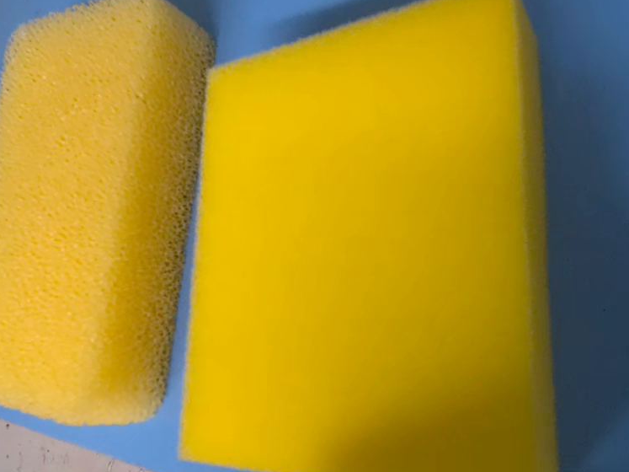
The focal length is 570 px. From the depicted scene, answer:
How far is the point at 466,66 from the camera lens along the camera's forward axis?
10.5cm

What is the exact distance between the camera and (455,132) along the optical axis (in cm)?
10.3

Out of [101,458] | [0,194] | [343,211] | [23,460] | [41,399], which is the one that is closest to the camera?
[343,211]

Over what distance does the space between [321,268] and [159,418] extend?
7.4 cm

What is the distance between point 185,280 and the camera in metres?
0.162

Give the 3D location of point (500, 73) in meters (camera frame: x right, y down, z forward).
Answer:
(0.032, -0.027, 0.102)

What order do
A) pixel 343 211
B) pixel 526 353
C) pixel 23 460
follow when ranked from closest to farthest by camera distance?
1. pixel 526 353
2. pixel 343 211
3. pixel 23 460

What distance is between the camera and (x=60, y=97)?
166 mm

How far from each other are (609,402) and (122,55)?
0.139 metres

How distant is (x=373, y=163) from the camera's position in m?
0.110

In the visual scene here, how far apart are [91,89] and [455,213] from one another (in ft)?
0.367

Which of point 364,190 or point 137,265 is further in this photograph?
point 137,265

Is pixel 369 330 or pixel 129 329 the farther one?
pixel 129 329

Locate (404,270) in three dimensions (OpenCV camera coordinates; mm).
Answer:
(16, 6, 103)

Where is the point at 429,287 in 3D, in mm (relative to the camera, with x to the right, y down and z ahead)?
(20, 8, 100)

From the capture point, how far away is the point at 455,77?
0.105m

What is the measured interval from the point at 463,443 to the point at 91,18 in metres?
0.148

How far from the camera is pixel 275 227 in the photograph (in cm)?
11.9

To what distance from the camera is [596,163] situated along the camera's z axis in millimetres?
117

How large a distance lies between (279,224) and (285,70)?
0.033m

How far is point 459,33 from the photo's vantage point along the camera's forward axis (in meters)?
0.107

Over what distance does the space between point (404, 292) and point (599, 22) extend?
2.75 inches
